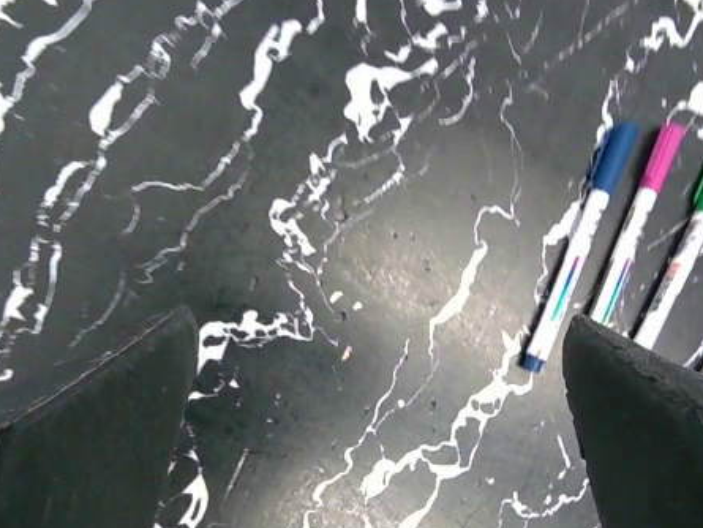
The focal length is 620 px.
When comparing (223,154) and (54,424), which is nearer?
(54,424)

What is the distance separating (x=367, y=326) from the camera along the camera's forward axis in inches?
12.27

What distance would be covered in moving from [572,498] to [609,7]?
0.871ft

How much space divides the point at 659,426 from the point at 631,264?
252 millimetres

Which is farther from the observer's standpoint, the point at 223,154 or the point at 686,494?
the point at 223,154

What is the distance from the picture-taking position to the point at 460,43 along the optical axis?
0.324m

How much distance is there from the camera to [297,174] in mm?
313

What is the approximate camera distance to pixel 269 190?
312 mm

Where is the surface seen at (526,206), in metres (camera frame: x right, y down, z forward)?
(0.092, -0.030, 0.322)

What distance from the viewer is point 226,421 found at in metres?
0.304

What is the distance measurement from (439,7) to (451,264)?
137 mm

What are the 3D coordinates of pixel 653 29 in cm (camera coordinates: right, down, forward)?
(16.9, -13.1, 33.4)

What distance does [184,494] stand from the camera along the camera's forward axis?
0.985 ft

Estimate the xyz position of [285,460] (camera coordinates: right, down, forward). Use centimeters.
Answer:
(-3.2, 9.5, 30.5)

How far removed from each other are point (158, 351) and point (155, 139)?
204mm

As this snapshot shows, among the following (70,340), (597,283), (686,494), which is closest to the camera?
(686,494)

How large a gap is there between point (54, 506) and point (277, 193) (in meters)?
0.232

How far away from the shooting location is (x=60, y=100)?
0.306m

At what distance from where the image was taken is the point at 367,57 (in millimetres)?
320

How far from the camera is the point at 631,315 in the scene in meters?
0.323

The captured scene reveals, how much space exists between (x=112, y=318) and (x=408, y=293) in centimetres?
14.4

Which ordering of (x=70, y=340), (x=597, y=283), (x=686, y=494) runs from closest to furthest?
(x=686, y=494)
(x=70, y=340)
(x=597, y=283)
